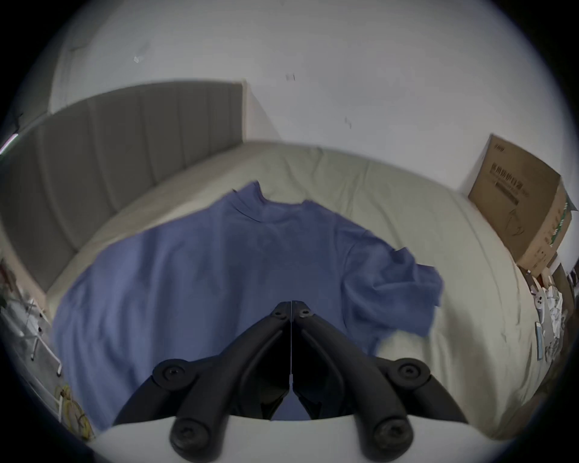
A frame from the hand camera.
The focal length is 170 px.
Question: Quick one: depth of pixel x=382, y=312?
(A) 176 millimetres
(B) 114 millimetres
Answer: (A) 176 millimetres

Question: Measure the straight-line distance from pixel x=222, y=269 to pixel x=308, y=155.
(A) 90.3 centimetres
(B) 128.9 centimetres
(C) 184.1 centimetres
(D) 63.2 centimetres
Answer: (D) 63.2 centimetres

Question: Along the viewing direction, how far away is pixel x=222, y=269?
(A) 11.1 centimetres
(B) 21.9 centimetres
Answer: (B) 21.9 centimetres

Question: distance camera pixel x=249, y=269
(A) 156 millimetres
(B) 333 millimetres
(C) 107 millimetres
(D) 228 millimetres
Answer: (D) 228 millimetres

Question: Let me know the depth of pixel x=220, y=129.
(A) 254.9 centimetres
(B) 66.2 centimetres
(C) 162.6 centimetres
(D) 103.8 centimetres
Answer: (B) 66.2 centimetres

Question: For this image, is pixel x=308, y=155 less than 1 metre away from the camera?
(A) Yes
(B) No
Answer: (A) Yes

